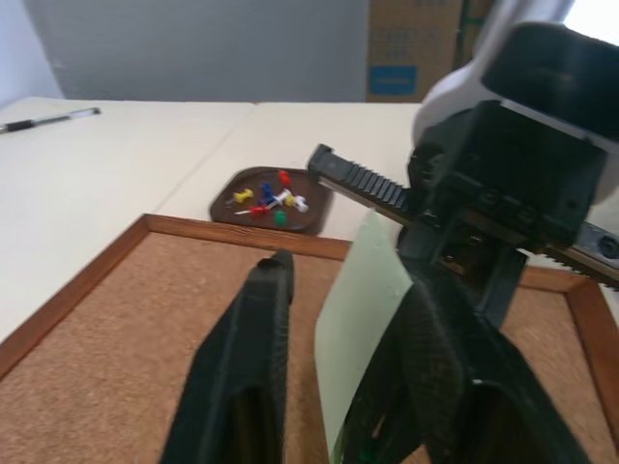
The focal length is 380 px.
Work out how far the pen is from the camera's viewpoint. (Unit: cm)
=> Depth: 51.1 cm.
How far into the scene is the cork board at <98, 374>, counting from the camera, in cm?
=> I'd estimate 18.1 cm.
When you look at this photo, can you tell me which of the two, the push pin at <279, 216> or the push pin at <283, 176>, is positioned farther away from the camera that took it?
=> the push pin at <283, 176>
